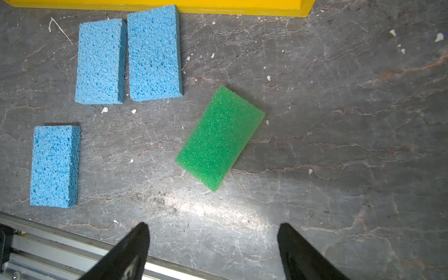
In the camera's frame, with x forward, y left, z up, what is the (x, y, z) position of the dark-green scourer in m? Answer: (0.199, -0.021, 0.024)
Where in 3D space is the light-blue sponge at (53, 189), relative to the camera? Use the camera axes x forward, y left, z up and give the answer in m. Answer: (0.245, 0.251, -0.072)
